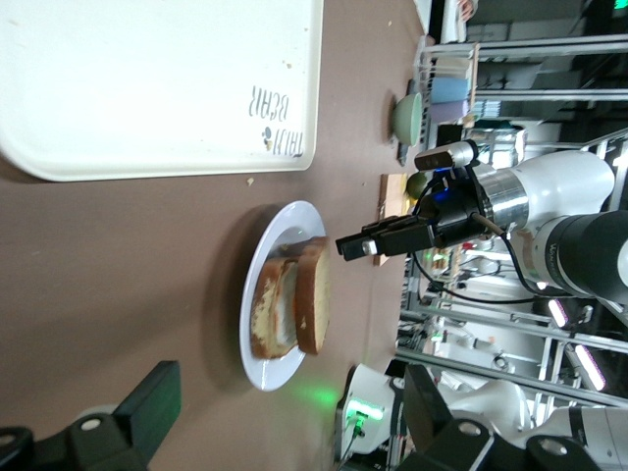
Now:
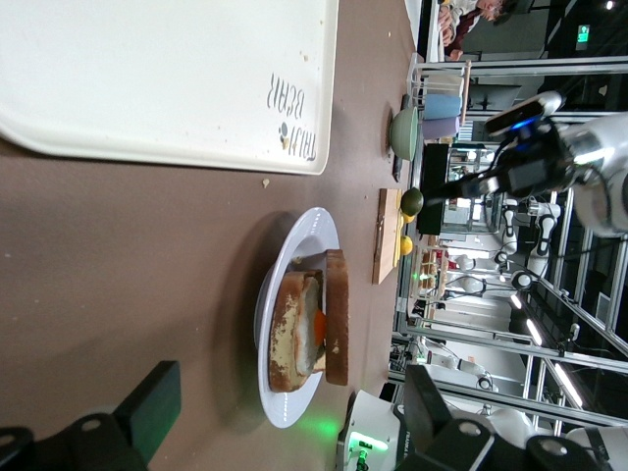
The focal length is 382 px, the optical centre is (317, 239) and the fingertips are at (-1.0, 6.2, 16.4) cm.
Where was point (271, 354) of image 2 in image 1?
[252, 328]
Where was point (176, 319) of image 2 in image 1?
[166, 299]
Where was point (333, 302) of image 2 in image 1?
[301, 285]
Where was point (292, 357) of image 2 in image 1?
[271, 331]
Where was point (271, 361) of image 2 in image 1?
[252, 334]
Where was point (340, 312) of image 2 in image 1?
[306, 294]
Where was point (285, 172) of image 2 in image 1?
[269, 171]
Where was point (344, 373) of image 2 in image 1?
[312, 344]
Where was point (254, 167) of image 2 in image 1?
[237, 170]
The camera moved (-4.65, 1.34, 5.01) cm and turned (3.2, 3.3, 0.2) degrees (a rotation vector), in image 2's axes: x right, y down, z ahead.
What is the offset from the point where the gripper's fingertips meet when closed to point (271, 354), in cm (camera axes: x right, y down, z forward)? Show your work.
Same point in image 1: (252, 328)
Lens distortion: small
With the camera's turn undone = (252, 328) rotated by (-3.2, -3.3, -0.2) degrees = (228, 352)
Parallax in x = 228 - 271 = -43 px
Pixels from centre = 228 - 317 = -89 px
Depth = (focal length · move right - pixels from centre · move ahead) / parallax = (382 · (-4.65) - (-89) · 5.01) / (-43) = (-1776.3 - (-445.89)) / (-43) = -1330.41 / (-43) = 30.9 cm
Right of the camera = (x - centre x) · depth / focal length = (271 - 317) · 30.9 / 382 = -3.7 cm
Down from the camera = (y - centre y) · depth / focal length = (354 - 239) · 30.9 / 382 = 9.3 cm
Offset = (right, down, depth) - fingertips = (-3.7, 9.3, 30.9) - (-1.0, 6.2, 16.4) = (-2.7, 3.1, 14.5) cm
Would closing now pinch that exact spot? no
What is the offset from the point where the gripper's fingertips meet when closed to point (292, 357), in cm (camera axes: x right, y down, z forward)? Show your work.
Same point in image 1: (271, 331)
Lens distortion: small
With the camera's turn undone = (271, 331) rotated by (-3.2, -3.3, -0.2) degrees = (248, 355)
Parallax in x = 248 - 292 = -44 px
Pixels from centre = 248 - 317 = -69 px
Depth = (focal length · move right - pixels from centre · move ahead) / parallax = (382 · (-4.65) - (-69) · 5.01) / (-44) = (-1776.3 - (-345.69)) / (-44) = -1430.61 / (-44) = 32.5 cm
Right of the camera = (x - centre x) · depth / focal length = (292 - 317) · 32.5 / 382 = -2.1 cm
Down from the camera = (y - centre y) · depth / focal length = (357 - 239) · 32.5 / 382 = 10.0 cm
Offset = (right, down, depth) - fingertips = (-2.1, 10.0, 32.5) - (-1.0, 6.2, 16.4) = (-1.1, 3.8, 16.1) cm
Would closing now pinch that exact spot? no
